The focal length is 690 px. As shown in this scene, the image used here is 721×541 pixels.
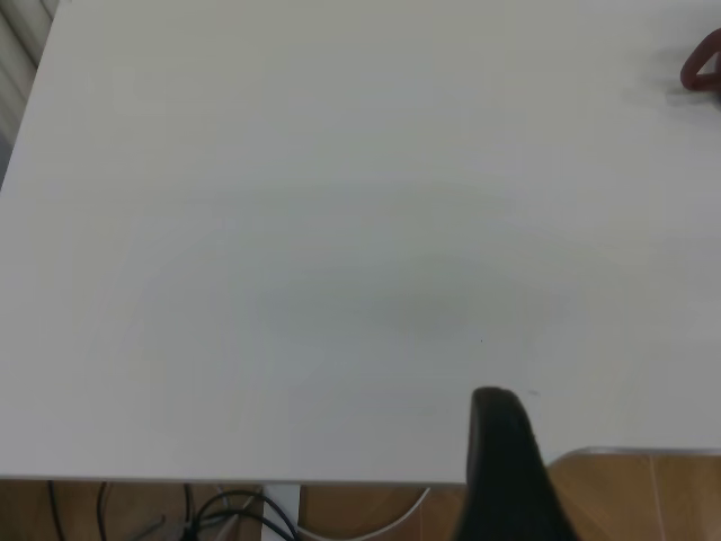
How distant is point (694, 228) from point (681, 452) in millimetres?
166

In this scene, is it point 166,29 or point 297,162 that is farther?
point 166,29

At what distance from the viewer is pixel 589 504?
1139 millimetres

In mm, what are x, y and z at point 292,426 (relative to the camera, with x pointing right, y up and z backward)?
(-50, -98, -456)

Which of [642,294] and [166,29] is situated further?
[166,29]

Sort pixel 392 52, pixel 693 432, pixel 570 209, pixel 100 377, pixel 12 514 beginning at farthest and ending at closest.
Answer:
1. pixel 12 514
2. pixel 392 52
3. pixel 570 209
4. pixel 100 377
5. pixel 693 432

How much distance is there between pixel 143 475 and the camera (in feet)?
1.467

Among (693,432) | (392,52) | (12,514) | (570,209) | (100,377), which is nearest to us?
(693,432)

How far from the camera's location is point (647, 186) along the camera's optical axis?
1.721ft

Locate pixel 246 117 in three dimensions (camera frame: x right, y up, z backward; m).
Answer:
(-0.101, 0.133, -0.572)

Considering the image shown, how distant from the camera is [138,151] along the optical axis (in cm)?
56.2

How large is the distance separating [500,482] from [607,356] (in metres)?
0.402

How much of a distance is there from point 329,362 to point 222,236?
0.132m

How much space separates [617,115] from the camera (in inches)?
21.87

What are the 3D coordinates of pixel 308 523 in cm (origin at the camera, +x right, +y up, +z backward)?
(-9.9, -40.6, -115.0)

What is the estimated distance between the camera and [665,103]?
55.9 centimetres

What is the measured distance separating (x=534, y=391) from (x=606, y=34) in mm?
328

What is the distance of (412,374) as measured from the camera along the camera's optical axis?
1.532ft

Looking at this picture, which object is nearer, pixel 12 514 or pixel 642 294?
pixel 642 294

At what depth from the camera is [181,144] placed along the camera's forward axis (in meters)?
0.563

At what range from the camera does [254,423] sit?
18.04 inches

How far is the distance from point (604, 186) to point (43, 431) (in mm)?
435

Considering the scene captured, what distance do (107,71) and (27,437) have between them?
317mm
